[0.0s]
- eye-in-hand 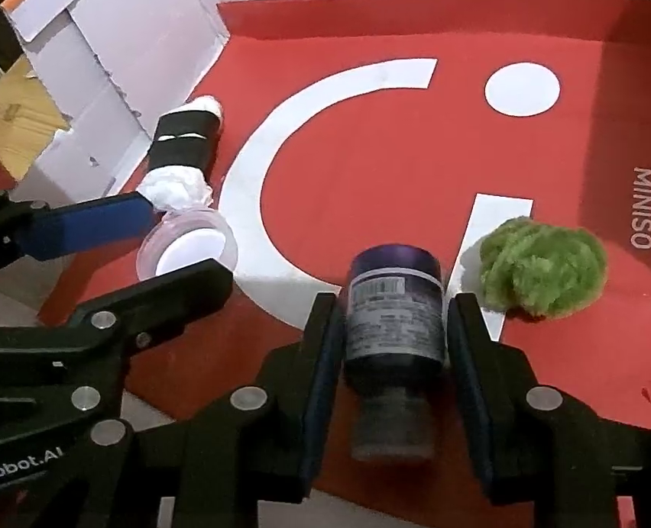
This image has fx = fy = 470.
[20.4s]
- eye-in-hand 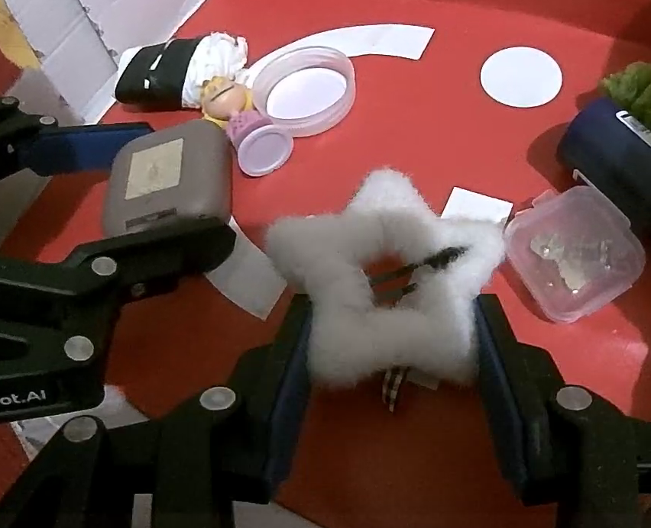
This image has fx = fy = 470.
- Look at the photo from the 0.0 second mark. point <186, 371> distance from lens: 0.161 m
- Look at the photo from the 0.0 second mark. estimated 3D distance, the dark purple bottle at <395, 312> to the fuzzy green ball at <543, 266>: 0.039 m
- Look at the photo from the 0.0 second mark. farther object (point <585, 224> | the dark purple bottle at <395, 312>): Point <585, 224>
